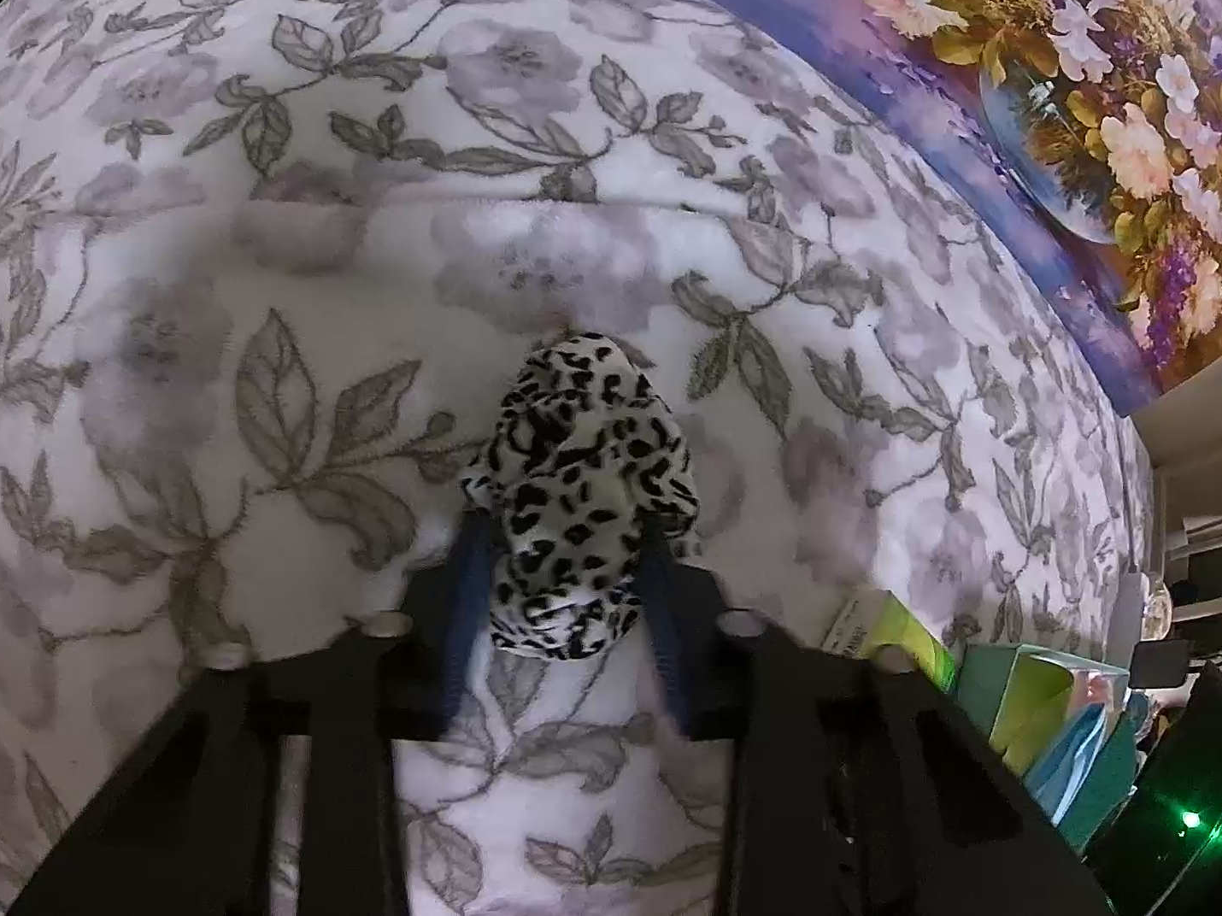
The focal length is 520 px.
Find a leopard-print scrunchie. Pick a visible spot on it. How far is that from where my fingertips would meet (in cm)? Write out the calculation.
Where the fingertips would meet: pixel (554, 528), depth ≈ 13.1 cm
Leopard-print scrunchie: pixel (589, 455), depth ≈ 10.9 cm
Ahead = object depth - fingertip depth = 10.9 - 13.1 = -2.2 cm
Right of the fingertips ≈ 0.7 cm
Down from the fingertips ≈ -2.2 cm
Distance = sqrt(ahead^2 + right^2 + down^2) = sqrt((-2.2)^2 + 0.7^2 + (-2.2)^2) = 3.2 cm
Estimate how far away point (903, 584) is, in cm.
16.9
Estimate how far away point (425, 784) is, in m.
0.115
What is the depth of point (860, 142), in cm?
24.5
